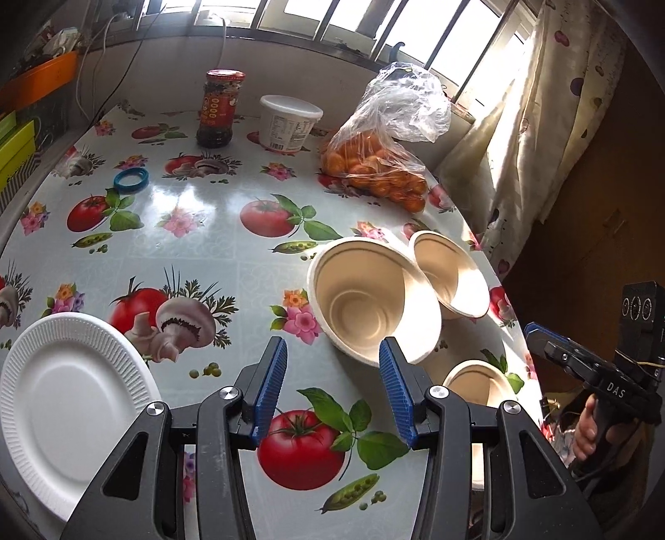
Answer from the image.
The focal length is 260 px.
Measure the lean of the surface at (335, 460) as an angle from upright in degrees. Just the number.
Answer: 90
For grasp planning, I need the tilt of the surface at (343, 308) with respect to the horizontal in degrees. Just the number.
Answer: 6
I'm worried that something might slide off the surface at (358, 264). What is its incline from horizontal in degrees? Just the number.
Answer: 60
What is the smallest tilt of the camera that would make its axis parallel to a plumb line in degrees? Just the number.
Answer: 45
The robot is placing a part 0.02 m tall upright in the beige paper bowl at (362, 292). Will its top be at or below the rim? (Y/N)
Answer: Y
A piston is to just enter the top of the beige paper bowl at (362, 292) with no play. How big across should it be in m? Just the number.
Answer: 0.12
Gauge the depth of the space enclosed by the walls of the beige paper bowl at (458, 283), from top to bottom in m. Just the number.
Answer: 0.05
